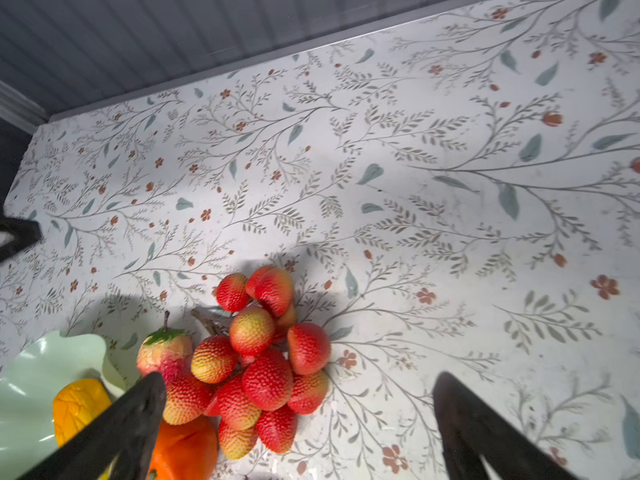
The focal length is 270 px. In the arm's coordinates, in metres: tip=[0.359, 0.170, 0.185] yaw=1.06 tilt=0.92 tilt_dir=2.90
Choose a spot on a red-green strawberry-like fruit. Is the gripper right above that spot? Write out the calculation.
Red-green strawberry-like fruit: pixel (267, 377)
Where the gripper would land: (359, 368)
Error right in the image: about -0.059 m
Error up in the image: about -0.003 m
Image right, in the arm's axes = (cos(yaw), sin(yaw)) = (cos(1.06), sin(1.06)) = (0.489, 0.872)
Image up, in the arm's axes = (-sin(yaw), cos(yaw)) = (-0.872, 0.489)
Move = error right * image right + error up * image up = -0.059 * (0.489, 0.872) + (-0.003) * (-0.872, 0.489) = (-0.026, -0.053) m
Goal = tip + move = (0.359, 0.170) + (-0.026, -0.053) = (0.333, 0.117) m
Length of the move = sqrt((-0.026)^2 + (-0.053)^2) = 0.059 m
Lined up (within 0.02 m)? 0.059 >= 0.02, so no
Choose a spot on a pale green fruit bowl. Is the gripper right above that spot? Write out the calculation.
Pale green fruit bowl: pixel (11, 434)
Where the gripper would land: (359, 368)
Error right in the image: about -0.390 m
Error up in the image: about -0.065 m
Image right, in the arm's axes = (cos(yaw), sin(yaw)) = (cos(1.06), sin(1.06)) = (0.489, 0.872)
Image up, in the arm's axes = (-sin(yaw), cos(yaw)) = (-0.872, 0.489)
Move = error right * image right + error up * image up = -0.390 * (0.489, 0.872) + (-0.065) * (-0.872, 0.489) = (-0.134, -0.372) m
Goal = tip + move = (0.359, 0.170) + (-0.134, -0.372) = (0.225, -0.202) m
Length of the move = sqrt((-0.134)^2 + (-0.372)^2) = 0.395 m
Lined up (within 0.02 m)? 0.395 >= 0.02, so no
